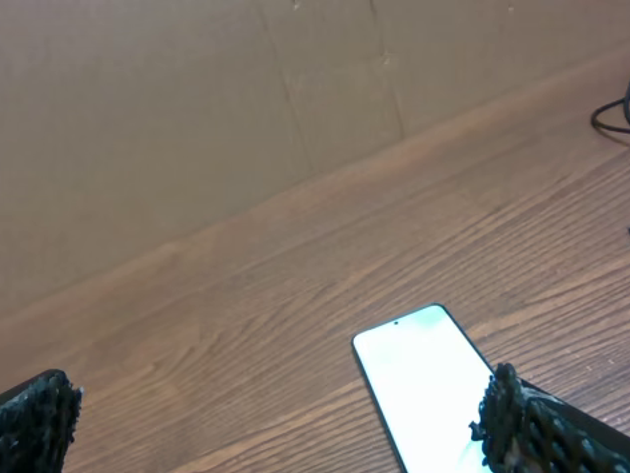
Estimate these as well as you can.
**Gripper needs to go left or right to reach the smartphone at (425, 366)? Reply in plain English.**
For the smartphone at (425, 366), it's right.

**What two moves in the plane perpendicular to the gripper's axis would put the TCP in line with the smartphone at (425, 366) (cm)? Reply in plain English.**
It's 9.6 cm to the right and 13.4 cm down in the gripper's frame.

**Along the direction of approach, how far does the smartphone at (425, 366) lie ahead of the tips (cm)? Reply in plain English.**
Estimated 15.6 cm.

